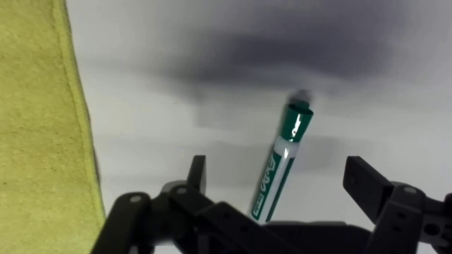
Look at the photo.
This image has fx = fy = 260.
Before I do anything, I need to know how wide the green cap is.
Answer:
approx. 1.7 centimetres
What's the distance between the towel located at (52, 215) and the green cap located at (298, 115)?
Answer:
approx. 20.7 centimetres
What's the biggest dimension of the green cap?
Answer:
approx. 3.1 centimetres
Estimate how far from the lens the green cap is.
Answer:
approx. 18.0 centimetres
